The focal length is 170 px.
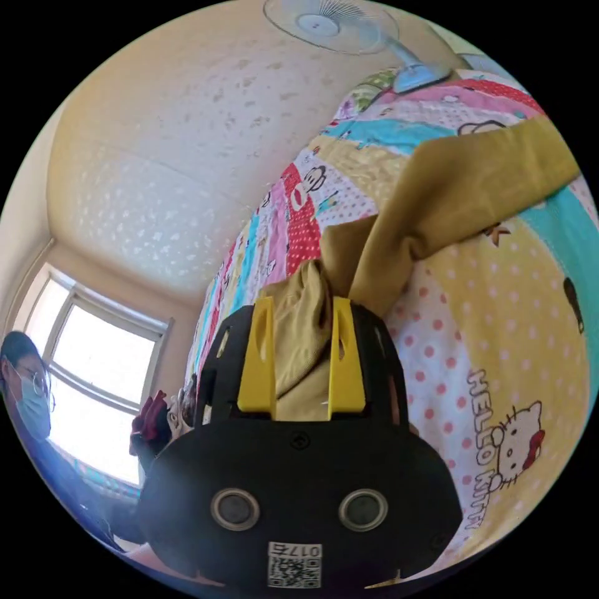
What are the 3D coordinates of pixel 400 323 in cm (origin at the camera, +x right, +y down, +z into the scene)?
(8.5, 1.5, 13.4)

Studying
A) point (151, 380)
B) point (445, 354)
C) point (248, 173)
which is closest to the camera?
point (445, 354)

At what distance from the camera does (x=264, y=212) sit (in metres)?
0.80

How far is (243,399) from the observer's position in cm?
6.1

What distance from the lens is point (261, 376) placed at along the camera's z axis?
70 millimetres

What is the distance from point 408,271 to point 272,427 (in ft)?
0.50

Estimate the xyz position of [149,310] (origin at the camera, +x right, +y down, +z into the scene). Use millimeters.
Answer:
(-1514, 44, 1364)

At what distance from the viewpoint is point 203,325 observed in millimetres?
1037

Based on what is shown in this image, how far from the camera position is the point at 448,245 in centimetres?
11.0

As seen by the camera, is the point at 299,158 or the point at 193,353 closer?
the point at 299,158

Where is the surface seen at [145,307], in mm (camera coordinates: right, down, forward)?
(-1553, 19, 1336)

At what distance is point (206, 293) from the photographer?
4.907 ft

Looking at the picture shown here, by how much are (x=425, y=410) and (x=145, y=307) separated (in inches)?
81.29

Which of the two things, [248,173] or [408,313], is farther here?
[248,173]

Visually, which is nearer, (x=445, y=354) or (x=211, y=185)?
(x=445, y=354)

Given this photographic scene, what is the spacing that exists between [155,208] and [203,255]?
52.8 centimetres

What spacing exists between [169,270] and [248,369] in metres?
1.72

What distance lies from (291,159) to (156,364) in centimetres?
190.7

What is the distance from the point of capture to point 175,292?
1.51 metres

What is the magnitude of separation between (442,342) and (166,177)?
4.521 feet

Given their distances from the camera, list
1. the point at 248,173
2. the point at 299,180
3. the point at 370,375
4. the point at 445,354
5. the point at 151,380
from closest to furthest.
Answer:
the point at 370,375 < the point at 445,354 < the point at 299,180 < the point at 248,173 < the point at 151,380

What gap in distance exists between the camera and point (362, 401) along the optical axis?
6.1cm

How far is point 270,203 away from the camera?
77.4cm
